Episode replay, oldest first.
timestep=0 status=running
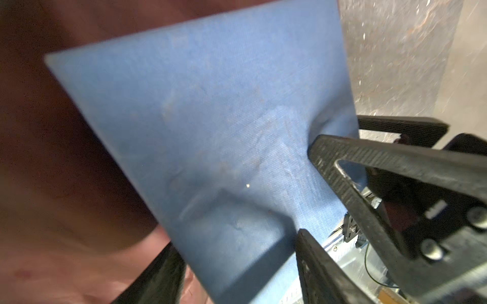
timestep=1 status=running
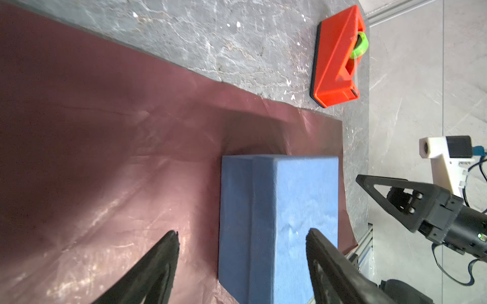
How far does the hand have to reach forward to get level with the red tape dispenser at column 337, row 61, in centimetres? Around 26.2cm
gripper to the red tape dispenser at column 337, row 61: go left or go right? Right
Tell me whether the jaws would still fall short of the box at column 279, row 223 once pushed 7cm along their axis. No
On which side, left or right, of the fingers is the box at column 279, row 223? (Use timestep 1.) Right
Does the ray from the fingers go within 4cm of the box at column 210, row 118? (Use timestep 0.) No
